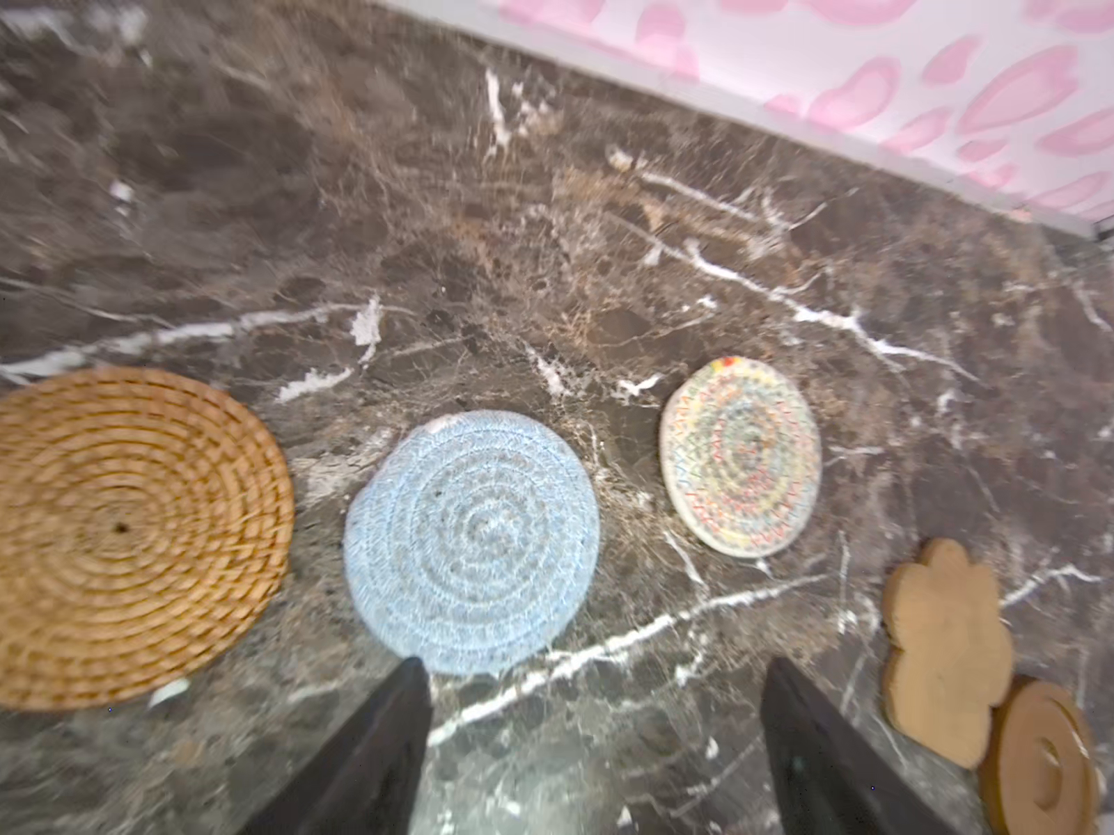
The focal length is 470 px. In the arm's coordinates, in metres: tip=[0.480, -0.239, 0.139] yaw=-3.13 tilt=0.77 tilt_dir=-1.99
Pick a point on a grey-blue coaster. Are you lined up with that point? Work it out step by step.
Grey-blue coaster: pixel (473, 523)
Going straight down, the gripper lands at: (483, 603)
Offset right in the image ≈ -0.007 m
Offset up in the image ≈ 0.032 m
Image right, in the arm's axes = (cos(yaw), sin(yaw)) = (cos(-3.13), sin(-3.13)) = (-1.000, -0.012)
Image up, in the arm's axes = (-sin(yaw), cos(yaw)) = (0.012, -1.000)
Move = offset right × image right + offset up × image up = -0.007 × (-1.000, -0.012) + 0.032 × (0.012, -1.000) = (0.007, -0.032) m
New position = tip + move = (0.480, -0.239) + (0.007, -0.032) = (0.487, -0.271) m
Distance to move = √(0.007² + (-0.032)²) = 0.033 m
Lined up (within 0.02 m)? 0.033 ≥ 0.02, so no
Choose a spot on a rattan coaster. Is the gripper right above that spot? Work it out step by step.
Rattan coaster: pixel (120, 499)
Going straight down, the gripper lands at: (483, 603)
Offset right in the image ≈ -0.128 m
Offset up in the image ≈ 0.039 m
Image right, in the arm's axes = (cos(yaw), sin(yaw)) = (cos(-3.13), sin(-3.13)) = (-1.000, -0.012)
Image up, in the arm's axes = (-sin(yaw), cos(yaw)) = (0.012, -1.000)
Move = offset right × image right + offset up × image up = -0.128 × (-1.000, -0.012) + 0.039 × (0.012, -1.000) = (0.128, -0.037) m
New position = tip + move = (0.480, -0.239) + (0.128, -0.037) = (0.608, -0.276) m
Distance to move = √(0.128² + (-0.037)²) = 0.133 m
Lined up (within 0.02 m)? 0.133 ≥ 0.02, so no
